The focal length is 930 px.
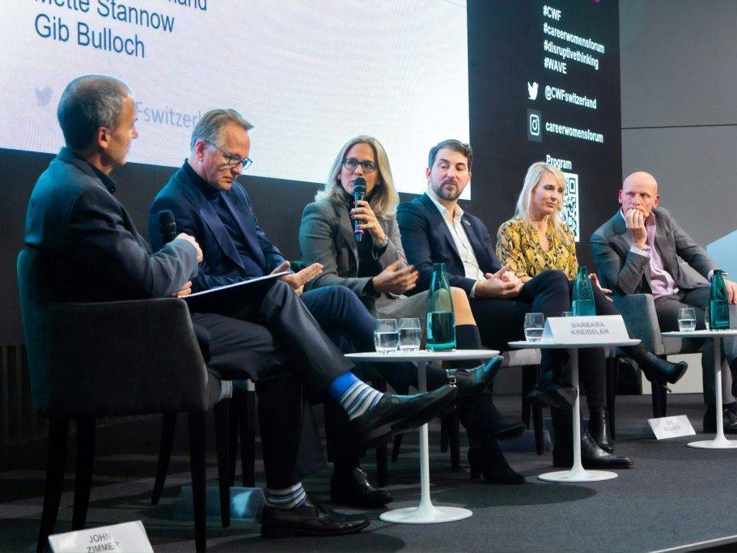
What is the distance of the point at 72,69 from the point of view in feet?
10.8

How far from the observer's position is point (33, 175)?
3.23 metres

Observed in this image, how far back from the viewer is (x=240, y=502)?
2587 millimetres

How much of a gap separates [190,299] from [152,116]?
1503mm

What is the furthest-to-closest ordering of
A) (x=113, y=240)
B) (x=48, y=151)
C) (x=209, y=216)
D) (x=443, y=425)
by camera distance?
1. (x=443, y=425)
2. (x=48, y=151)
3. (x=209, y=216)
4. (x=113, y=240)

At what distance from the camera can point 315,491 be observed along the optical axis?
3.02 meters

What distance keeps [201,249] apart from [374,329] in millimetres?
556

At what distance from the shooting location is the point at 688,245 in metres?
4.60

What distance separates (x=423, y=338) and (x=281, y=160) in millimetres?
1376

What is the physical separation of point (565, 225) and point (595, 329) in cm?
133

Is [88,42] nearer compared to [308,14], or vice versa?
[88,42]

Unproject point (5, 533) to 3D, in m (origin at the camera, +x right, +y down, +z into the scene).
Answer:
(-0.94, 0.67, 2.43)

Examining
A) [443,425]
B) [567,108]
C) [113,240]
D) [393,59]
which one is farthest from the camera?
[567,108]

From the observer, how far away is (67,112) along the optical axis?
221cm

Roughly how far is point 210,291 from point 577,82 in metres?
5.08

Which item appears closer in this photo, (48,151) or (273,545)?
(273,545)

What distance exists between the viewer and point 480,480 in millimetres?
3124

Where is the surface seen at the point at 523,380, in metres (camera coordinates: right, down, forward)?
(0.63, 0.43, 3.80)

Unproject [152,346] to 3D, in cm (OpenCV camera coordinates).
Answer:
(-48, 16, 209)

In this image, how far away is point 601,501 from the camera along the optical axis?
267 centimetres

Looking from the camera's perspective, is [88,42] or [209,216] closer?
[209,216]

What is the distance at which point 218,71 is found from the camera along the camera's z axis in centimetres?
384

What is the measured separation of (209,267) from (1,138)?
95cm
